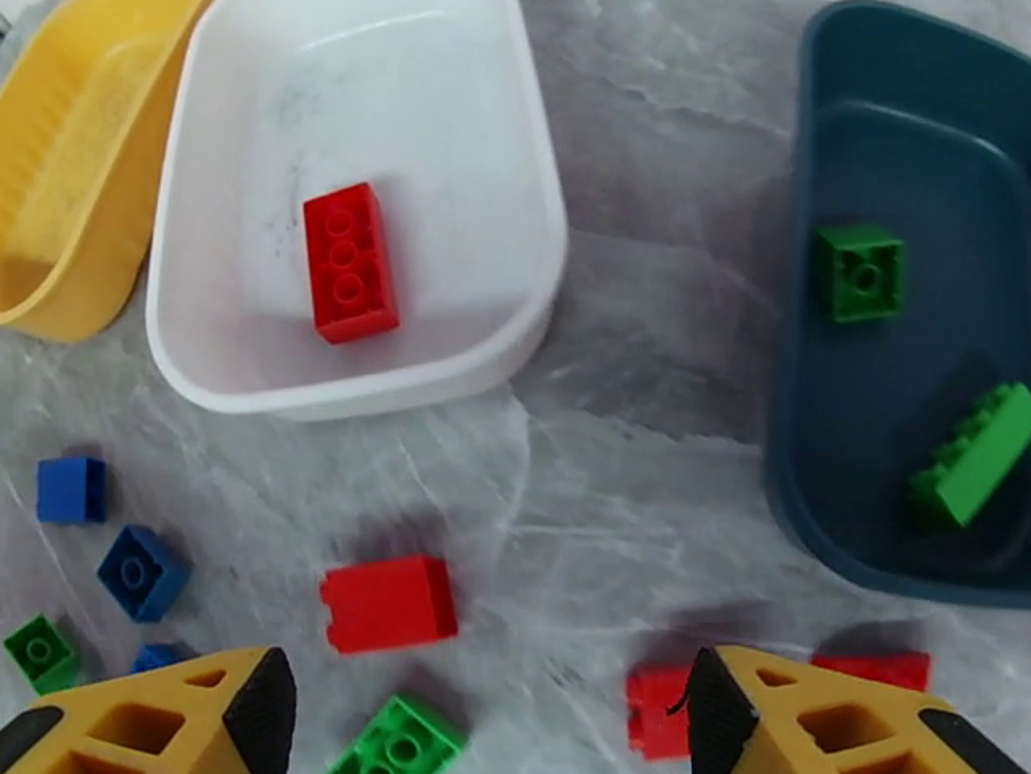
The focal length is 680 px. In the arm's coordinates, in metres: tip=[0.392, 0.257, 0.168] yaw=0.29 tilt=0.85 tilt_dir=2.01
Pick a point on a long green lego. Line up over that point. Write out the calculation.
Long green lego: at (951, 489)
Spot straight below the gripper: (565, 627)
Gap right in the image: about 0.147 m
Gap up in the image: about 0.033 m
Image right, in the arm's axes = (cos(yaw), sin(yaw)) = (cos(0.29), sin(0.29)) = (0.958, 0.286)
Image up, in the arm's axes = (-sin(yaw), cos(yaw)) = (-0.286, 0.958)
Move = gap right * image right + gap up * image up = 0.147 * (0.958, 0.286) + 0.033 * (-0.286, 0.958) = (0.131, 0.074) m
Goal = tip + move = (0.392, 0.257) + (0.131, 0.074) = (0.523, 0.331) m
Distance to move = sqrt(0.131^2 + 0.074^2) = 0.150 m
Lined up before moving (within 0.02 m)? 0.150 >= 0.02, so no
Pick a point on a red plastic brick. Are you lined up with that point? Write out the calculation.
Red plastic brick: at (353, 293)
Spot straight below the gripper: (565, 627)
Gap right in the image: about -0.082 m
Gap up in the image: about 0.135 m
Image right, in the arm's axes = (cos(yaw), sin(yaw)) = (cos(0.29), sin(0.29)) = (0.958, 0.286)
Image up, in the arm's axes = (-sin(yaw), cos(yaw)) = (-0.286, 0.958)
Move = gap right * image right + gap up * image up = -0.082 * (0.958, 0.286) + 0.135 * (-0.286, 0.958) = (-0.117, 0.106) m
Goal = tip + move = (0.392, 0.257) + (-0.117, 0.106) = (0.275, 0.363) m
Distance to move = sqrt((-0.117)^2 + 0.106^2) = 0.158 m
Lined up (within 0.02 m)? 0.158 >= 0.02, so no
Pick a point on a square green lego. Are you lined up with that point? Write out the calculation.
Square green lego: at (858, 263)
Spot straight below the gripper: (565, 627)
Gap right in the image: about 0.126 m
Gap up in the image: about 0.127 m
Image right, in the arm's axes = (cos(yaw), sin(yaw)) = (cos(0.29), sin(0.29)) = (0.958, 0.286)
Image up, in the arm's axes = (-sin(yaw), cos(yaw)) = (-0.286, 0.958)
Move = gap right * image right + gap up * image up = 0.126 * (0.958, 0.286) + 0.127 * (-0.286, 0.958) = (0.084, 0.158) m
Goal = tip + move = (0.392, 0.257) + (0.084, 0.158) = (0.476, 0.415) m
Distance to move = sqrt(0.084^2 + 0.158^2) = 0.179 m
Lined up (within 0.02 m)? 0.179 >= 0.02, so no
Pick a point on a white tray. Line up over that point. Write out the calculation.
White tray: at (370, 55)
Spot straight below the gripper: (565, 627)
Gap right in the image: about -0.090 m
Gap up in the image: about 0.287 m
Image right, in the arm's axes = (cos(yaw), sin(yaw)) = (cos(0.29), sin(0.29)) = (0.958, 0.286)
Image up, in the arm's axes = (-sin(yaw), cos(yaw)) = (-0.286, 0.958)
Move = gap right * image right + gap up * image up = -0.090 * (0.958, 0.286) + 0.287 * (-0.286, 0.958) = (-0.168, 0.249) m
Goal = tip + move = (0.392, 0.257) + (-0.168, 0.249) = (0.224, 0.506) m
Distance to move = sqrt((-0.168)^2 + 0.249^2) = 0.300 m
Lined up before moving (within 0.02 m)? 0.300 >= 0.02, so no
